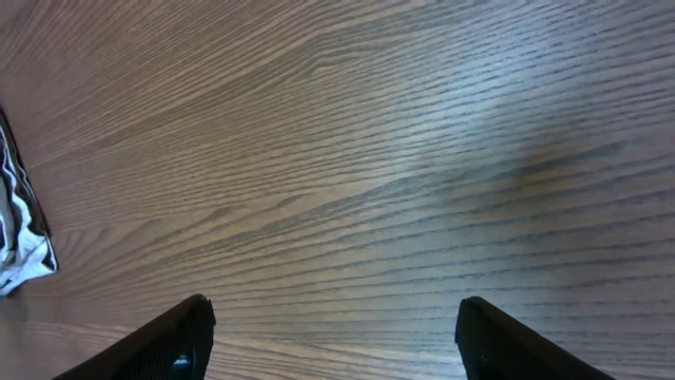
[request] Estimate depth: pixel (352, 190). Report lengths in metres. Leave out the unit.
[reply] 0.232
[request] Estimate the distance from the camera to pixel (222, 54). Report lengths in metres. Leave out the unit.
[reply] 0.262
[request] Check whether pixel (409, 79) lies at a greater depth than pixel (532, 84).
[reply] yes
[request] For this image, is the camera closer to pixel (137, 176) or not, when compared with pixel (519, 262)?
[reply] no
[request] Pixel (603, 141) is how far from the camera? Report lengths in metres. Leave out the unit.
[reply] 0.167
[request] If I drew a straight line from pixel (222, 54) to pixel (137, 176), how long would it be? Report lengths in metres. Leave out the unit.
[reply] 0.158
